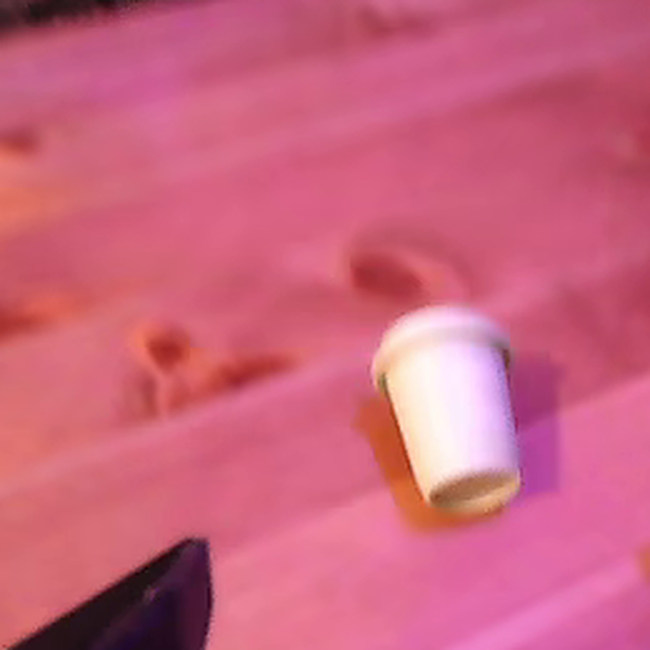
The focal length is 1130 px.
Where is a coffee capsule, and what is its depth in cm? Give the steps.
Pixel: (451, 408)
Endpoints: (436, 306), (453, 512)
Size in pixels = √((453 - 436)² + (512 - 306)²) = 207 px
True size ≈ 5.0 cm
Distance from the camera = focal length · true size / size in pixels = 1130 · 5.0 / 207 = 27.3 cm
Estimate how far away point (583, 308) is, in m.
0.327
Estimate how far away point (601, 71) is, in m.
0.414
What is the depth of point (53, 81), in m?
0.387
